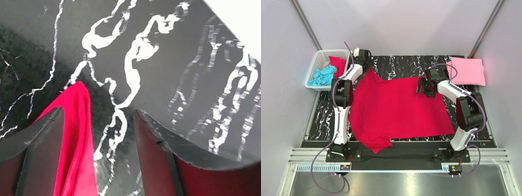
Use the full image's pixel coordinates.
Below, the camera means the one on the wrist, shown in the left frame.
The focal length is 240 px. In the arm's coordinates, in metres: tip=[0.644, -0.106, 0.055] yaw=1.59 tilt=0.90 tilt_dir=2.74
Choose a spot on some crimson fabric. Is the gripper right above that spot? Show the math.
Crimson fabric: at (75, 121)
Going straight down, the gripper lands at: (80, 108)
Error right in the picture ≈ -0.003 m
Error up in the picture ≈ -0.009 m
Picture right, in the arm's axes = (cos(yaw), sin(yaw)) = (cos(1.59), sin(1.59)) = (-0.019, 1.000)
Picture up, in the arm's axes = (-sin(yaw), cos(yaw)) = (-1.000, -0.019)
Move = error right × picture right + error up × picture up = -0.003 × (-0.019, 1.000) + (-0.009) × (-1.000, -0.019) = (0.009, -0.003) m
Target = tip + move = (0.644, -0.106) + (0.009, -0.003) = (0.653, -0.109) m
Length of the move = √(0.009² + (-0.003)²) = 0.009 m
Lined up (within 0.02 m)? 0.009 < 0.02, so yes
